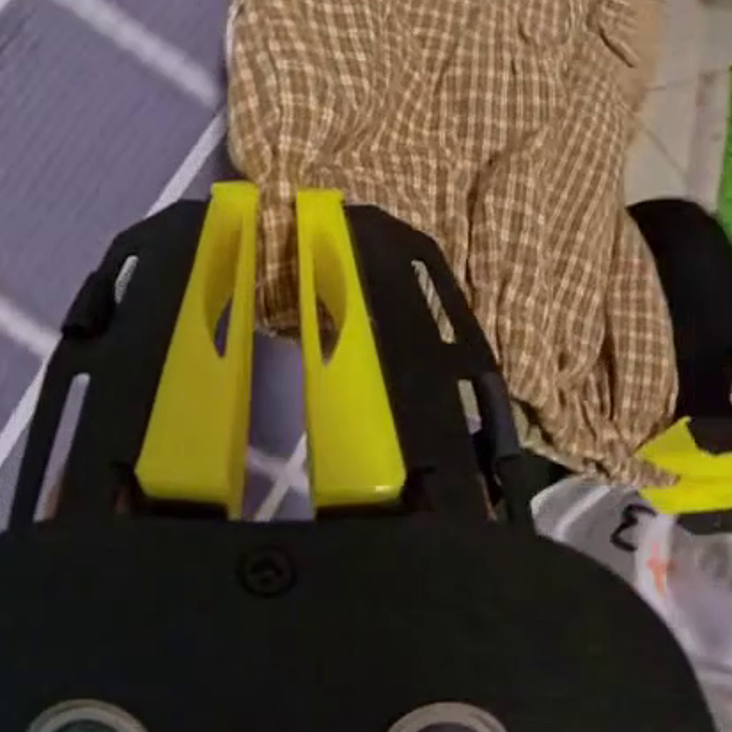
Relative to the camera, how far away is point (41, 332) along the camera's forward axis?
22.9 centimetres

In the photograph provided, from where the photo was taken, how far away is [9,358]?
224 mm

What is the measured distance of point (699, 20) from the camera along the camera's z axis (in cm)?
124.5

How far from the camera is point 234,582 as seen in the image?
0.056m

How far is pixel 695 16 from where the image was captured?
4.045 ft

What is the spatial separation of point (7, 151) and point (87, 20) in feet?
0.293

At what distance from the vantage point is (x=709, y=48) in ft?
4.203

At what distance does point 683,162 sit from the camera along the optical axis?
121.8cm

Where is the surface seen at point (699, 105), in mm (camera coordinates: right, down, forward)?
(1088, -692, 1250)

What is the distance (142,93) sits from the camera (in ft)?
0.736

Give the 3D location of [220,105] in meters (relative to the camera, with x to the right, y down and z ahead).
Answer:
(-0.081, -0.144, 0.245)

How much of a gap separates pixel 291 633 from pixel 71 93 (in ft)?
0.894

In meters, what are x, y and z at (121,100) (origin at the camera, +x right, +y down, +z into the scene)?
(-0.133, -0.138, 0.220)

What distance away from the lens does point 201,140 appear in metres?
0.245
